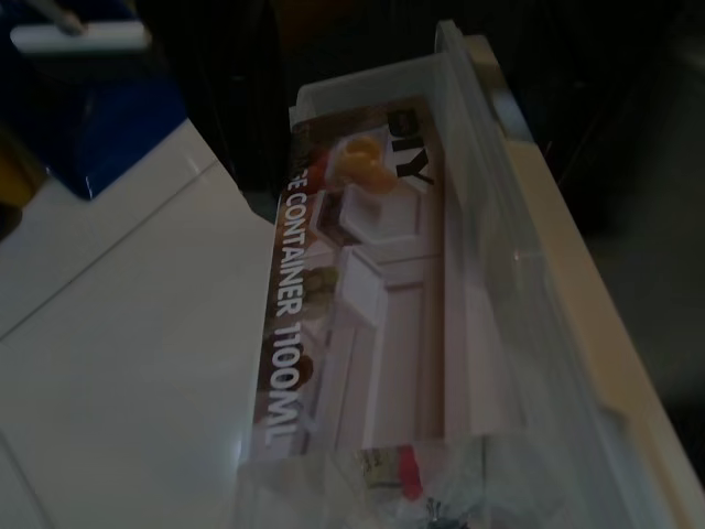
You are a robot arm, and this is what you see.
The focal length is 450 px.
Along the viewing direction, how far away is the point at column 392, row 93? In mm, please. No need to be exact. 120
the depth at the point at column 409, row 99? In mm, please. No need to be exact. 110
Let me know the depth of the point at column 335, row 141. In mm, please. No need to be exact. 102
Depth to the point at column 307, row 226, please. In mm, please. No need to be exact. 90
